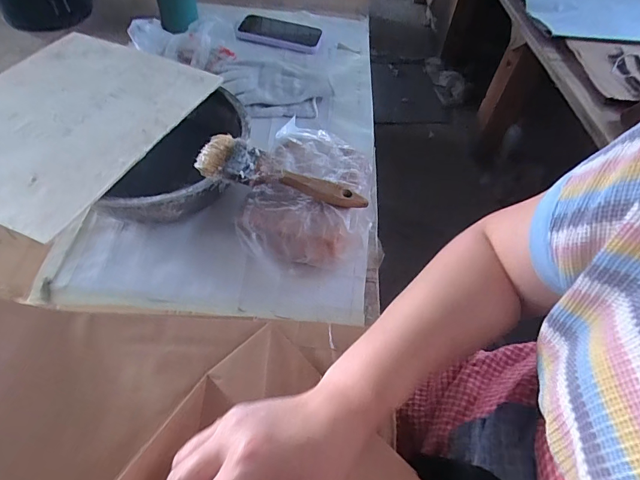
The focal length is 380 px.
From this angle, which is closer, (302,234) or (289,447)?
(289,447)

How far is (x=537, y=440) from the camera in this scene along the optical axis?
277mm

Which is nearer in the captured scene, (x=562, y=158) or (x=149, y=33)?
(x=149, y=33)

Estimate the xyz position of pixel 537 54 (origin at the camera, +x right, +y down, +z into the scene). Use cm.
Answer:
(67.3, -57.6, 118.1)

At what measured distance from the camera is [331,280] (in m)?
0.416

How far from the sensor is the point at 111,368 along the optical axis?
1.103 feet

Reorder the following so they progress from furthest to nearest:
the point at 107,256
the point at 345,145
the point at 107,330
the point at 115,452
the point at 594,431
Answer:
the point at 345,145, the point at 107,256, the point at 107,330, the point at 115,452, the point at 594,431

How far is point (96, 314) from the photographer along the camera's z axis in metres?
0.366

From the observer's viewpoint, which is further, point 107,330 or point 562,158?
point 562,158

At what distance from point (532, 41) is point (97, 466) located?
4.598 feet

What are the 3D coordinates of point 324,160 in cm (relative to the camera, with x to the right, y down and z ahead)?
(0.5, -9.2, 44.1)

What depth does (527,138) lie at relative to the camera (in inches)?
55.51

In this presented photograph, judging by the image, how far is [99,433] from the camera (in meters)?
0.308

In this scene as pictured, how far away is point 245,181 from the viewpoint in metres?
0.382

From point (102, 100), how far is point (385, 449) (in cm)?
46.8

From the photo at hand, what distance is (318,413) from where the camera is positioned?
240mm

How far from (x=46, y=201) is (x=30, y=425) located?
18.8cm

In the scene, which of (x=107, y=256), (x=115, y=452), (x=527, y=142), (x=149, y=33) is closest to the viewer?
(x=115, y=452)

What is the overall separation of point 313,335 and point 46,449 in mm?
232

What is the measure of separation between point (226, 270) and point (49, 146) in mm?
218

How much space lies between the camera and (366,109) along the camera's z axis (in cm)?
62.3

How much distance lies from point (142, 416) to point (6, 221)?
21.1cm

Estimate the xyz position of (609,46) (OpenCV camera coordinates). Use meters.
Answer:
(0.755, -0.503, 0.992)
